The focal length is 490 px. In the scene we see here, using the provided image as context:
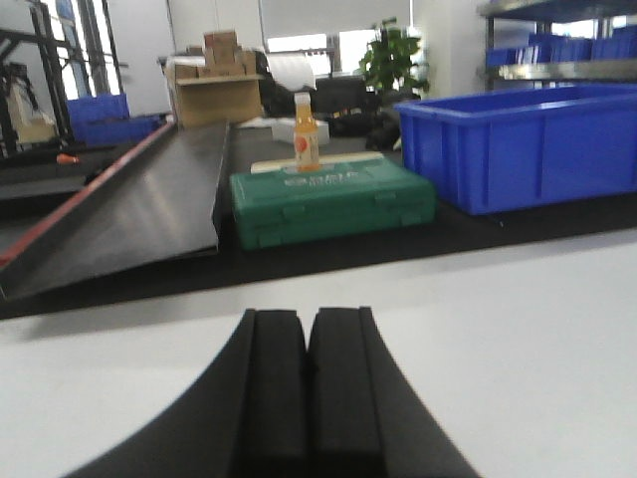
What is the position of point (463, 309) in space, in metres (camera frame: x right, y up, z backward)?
(0.204, -0.120, -0.641)

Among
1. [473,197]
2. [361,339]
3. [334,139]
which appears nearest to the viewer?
[361,339]

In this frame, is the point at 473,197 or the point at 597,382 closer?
the point at 597,382

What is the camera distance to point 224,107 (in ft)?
8.849

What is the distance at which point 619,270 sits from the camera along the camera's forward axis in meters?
0.705

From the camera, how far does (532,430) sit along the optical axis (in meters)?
0.429

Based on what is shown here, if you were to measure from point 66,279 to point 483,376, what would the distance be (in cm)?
54.5

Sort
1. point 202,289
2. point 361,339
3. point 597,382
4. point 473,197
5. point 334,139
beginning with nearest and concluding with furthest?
point 361,339 < point 597,382 < point 202,289 < point 473,197 < point 334,139

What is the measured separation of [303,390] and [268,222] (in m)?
0.706

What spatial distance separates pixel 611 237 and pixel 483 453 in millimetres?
571

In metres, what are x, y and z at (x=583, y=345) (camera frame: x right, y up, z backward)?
(0.304, -0.140, -0.543)

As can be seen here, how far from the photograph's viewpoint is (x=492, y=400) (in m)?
0.470

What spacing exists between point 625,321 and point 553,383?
0.167m

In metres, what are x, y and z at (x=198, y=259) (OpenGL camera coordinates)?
(-0.174, -0.069, -0.797)

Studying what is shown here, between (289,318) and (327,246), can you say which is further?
(327,246)

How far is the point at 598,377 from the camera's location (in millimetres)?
488

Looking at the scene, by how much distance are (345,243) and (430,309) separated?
209 mm

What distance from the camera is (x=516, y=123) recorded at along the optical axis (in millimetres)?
819

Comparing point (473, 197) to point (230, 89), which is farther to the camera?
point (230, 89)

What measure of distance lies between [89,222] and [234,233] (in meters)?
0.337

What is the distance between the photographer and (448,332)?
591 mm

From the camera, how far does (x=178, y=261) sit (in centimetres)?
80.3

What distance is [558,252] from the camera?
782mm
